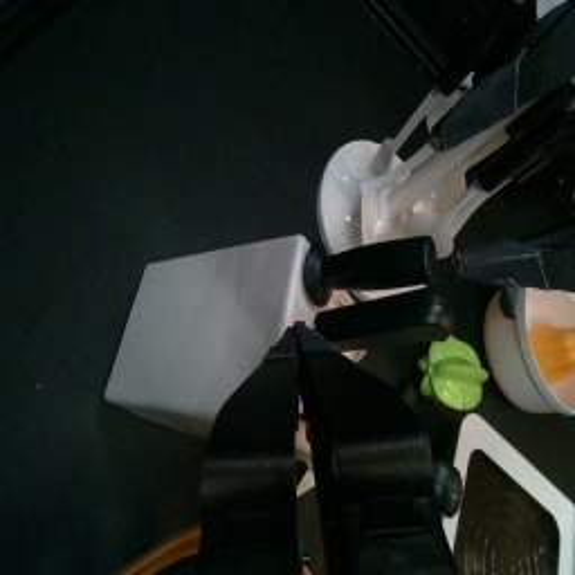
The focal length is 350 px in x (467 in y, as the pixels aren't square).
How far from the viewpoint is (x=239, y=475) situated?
0.227 ft

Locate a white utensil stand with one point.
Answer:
[387, 189]

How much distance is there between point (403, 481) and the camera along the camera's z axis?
0.071 meters

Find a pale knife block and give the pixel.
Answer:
[207,342]

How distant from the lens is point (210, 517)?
6.8 cm

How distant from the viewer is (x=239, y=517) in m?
0.069

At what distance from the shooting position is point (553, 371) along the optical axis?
36.3 cm

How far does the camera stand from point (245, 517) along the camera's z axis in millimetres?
69

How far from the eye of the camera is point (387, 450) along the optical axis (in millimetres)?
72

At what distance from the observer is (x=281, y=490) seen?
6.9cm
